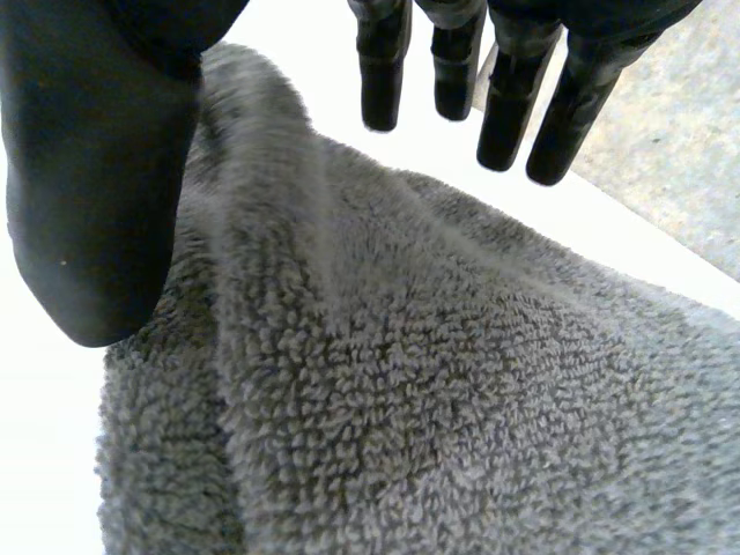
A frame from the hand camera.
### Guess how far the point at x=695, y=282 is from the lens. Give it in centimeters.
50.7 centimeters

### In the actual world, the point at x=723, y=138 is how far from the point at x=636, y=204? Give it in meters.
0.129 meters

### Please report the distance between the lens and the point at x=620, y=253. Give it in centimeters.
47.5 centimeters

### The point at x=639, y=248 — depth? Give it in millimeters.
530 millimeters

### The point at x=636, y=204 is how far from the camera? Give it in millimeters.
677 millimeters

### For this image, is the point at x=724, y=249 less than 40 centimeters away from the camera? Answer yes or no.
no

